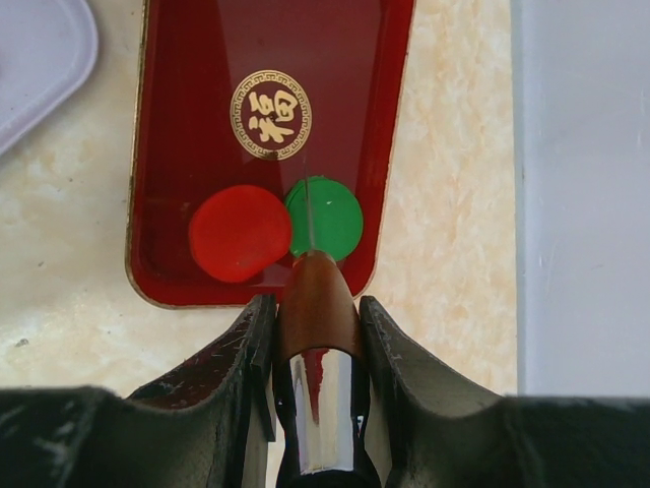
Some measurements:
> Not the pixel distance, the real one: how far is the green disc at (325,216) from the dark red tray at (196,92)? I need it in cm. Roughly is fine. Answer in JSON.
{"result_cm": 11}
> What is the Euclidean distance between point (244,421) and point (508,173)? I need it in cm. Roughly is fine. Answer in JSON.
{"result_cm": 38}
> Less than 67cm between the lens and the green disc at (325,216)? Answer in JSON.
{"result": true}
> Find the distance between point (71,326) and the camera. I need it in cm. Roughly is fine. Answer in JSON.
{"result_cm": 25}
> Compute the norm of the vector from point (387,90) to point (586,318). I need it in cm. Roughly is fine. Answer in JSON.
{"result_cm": 28}
